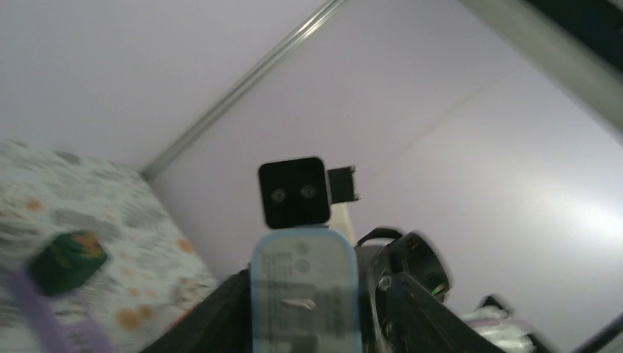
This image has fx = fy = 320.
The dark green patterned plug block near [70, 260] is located 413 mm from the end effector's fingertips.
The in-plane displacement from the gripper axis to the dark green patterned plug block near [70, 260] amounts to 297 mm left and 181 mm down.
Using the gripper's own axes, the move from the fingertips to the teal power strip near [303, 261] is 4 mm left, 16 mm up and 5 mm back.
